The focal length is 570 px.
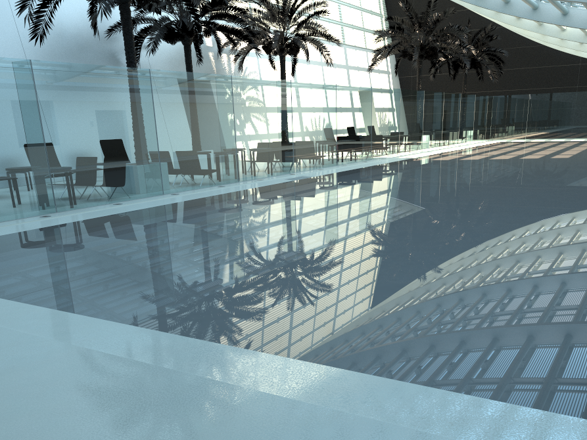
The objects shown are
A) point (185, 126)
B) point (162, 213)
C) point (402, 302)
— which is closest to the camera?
point (402, 302)

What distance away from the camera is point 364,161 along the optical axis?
2244 centimetres

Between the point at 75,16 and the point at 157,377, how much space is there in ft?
62.3

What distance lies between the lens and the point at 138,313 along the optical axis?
4.91 metres

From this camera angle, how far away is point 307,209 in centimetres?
1070

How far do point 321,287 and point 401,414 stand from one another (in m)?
2.62

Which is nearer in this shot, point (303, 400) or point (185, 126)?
point (303, 400)

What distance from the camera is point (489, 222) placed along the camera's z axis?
28.5 feet

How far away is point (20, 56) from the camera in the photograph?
1791 centimetres

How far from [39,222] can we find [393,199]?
21.7 feet

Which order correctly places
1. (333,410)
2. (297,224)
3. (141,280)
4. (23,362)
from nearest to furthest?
1. (333,410)
2. (23,362)
3. (141,280)
4. (297,224)

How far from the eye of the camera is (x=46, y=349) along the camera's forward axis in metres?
4.02

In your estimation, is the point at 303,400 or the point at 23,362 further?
the point at 23,362

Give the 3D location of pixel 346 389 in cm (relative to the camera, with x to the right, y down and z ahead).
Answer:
(31, 99, 325)

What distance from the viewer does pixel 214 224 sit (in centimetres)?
945

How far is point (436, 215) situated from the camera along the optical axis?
9.59 meters

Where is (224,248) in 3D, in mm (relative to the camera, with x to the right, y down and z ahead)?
(-895, 374, 7508)

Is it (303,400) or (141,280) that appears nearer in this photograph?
(303,400)

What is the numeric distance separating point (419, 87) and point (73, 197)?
22.0m

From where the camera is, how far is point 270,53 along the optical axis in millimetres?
25290

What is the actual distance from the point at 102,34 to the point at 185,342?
18.8 metres

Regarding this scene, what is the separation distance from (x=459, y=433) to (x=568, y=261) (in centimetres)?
413

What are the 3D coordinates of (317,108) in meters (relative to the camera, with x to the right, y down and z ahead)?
(0.78, -3.48, 19.23)
